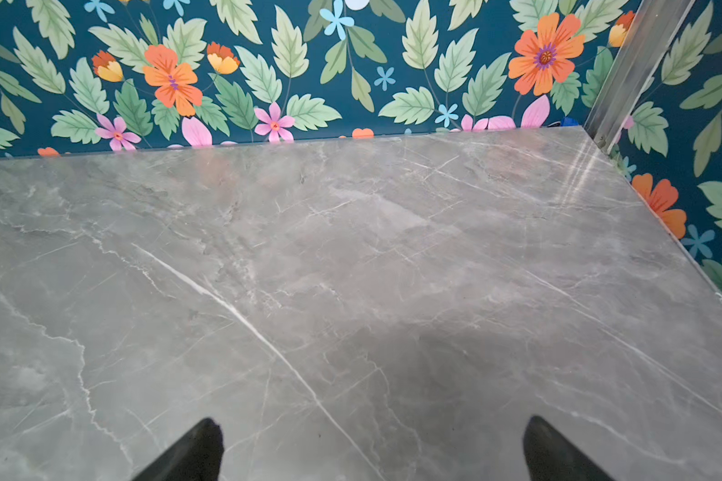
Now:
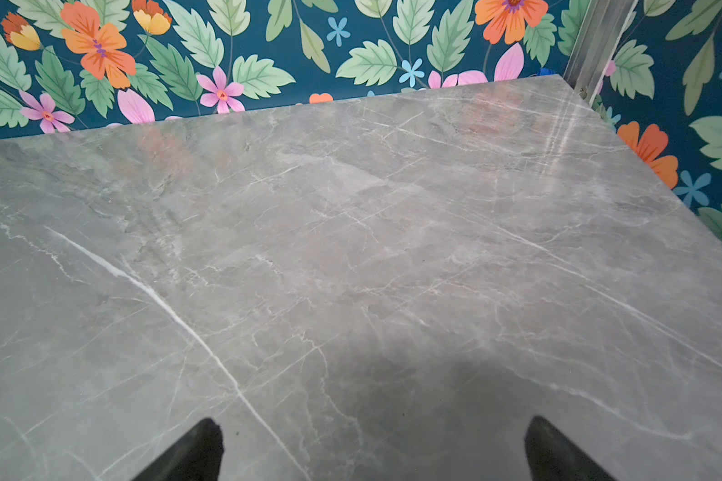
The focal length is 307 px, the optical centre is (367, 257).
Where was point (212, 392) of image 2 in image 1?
[295, 400]
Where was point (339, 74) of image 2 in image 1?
[381, 113]
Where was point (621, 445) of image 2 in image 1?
[628, 464]
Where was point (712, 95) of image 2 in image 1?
[718, 163]
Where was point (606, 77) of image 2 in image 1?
[624, 129]
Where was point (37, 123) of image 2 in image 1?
[107, 141]
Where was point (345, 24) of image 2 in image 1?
[391, 73]
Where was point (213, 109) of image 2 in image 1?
[265, 137]
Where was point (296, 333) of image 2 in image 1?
[360, 355]
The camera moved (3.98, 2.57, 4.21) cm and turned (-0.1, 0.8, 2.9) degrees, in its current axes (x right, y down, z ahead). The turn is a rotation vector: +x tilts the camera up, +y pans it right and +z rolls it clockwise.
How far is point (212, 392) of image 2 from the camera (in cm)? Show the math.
Match in image 1: (295, 400)
Lens distortion: small, but non-square pixels can throw off triangulation
Estimated depth ≈ 17.6 cm
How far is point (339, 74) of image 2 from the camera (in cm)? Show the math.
Match in image 1: (381, 113)
Lens distortion: small, but non-square pixels can throw off triangulation
Estimated depth ≈ 37.0 cm
